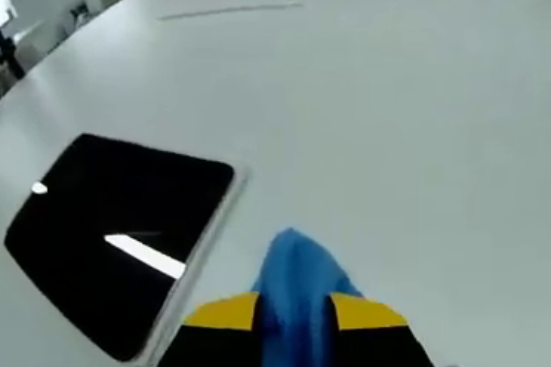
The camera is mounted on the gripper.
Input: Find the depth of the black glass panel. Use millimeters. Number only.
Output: 199
